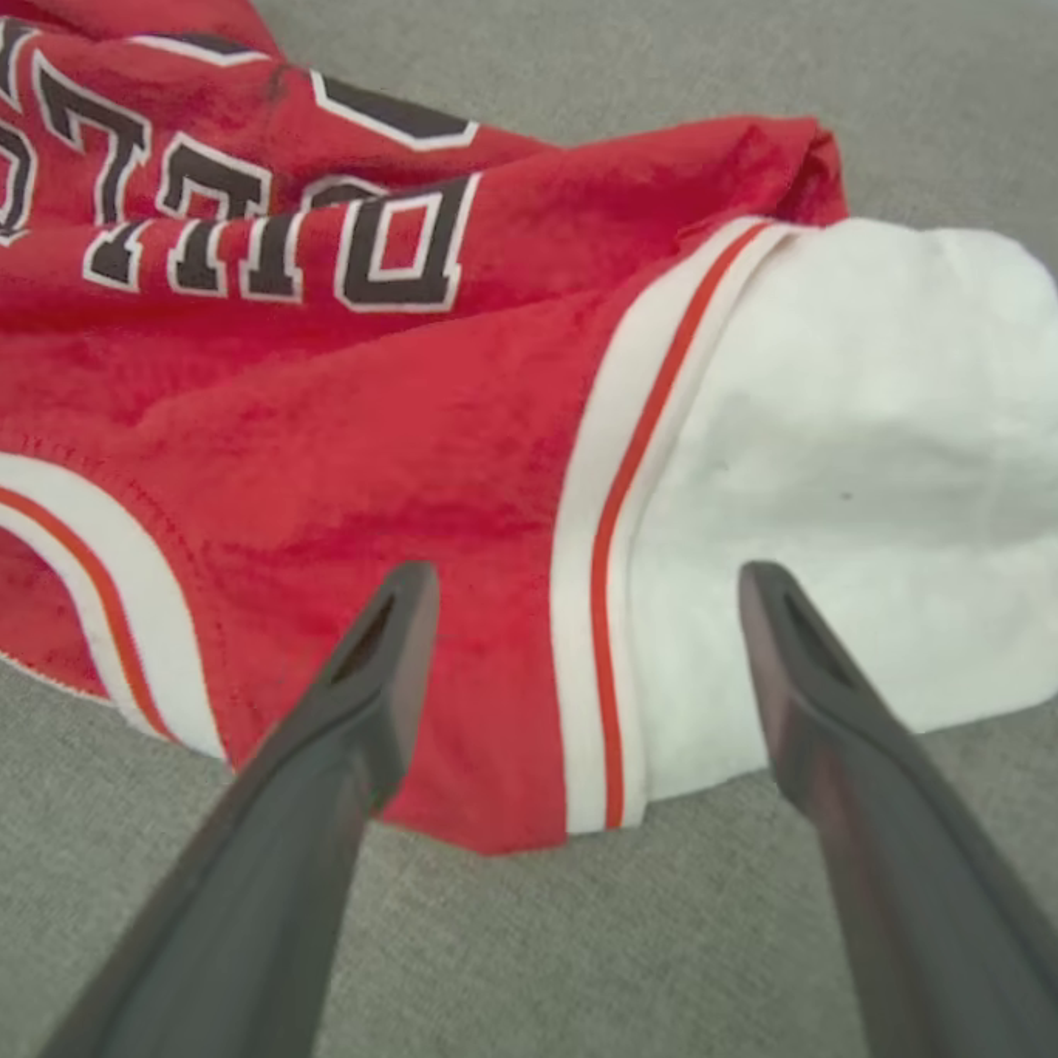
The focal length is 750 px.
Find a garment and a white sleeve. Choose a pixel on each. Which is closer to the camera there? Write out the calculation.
Garment: at (115, 333), depth ≈ 17.8 cm
White sleeve: at (911, 421), depth ≈ 14.6 cm
Depths: 14.6 < 17.8
Closer: white sleeve
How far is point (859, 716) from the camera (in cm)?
7.7
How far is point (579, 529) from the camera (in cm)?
16.3
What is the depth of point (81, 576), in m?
0.158
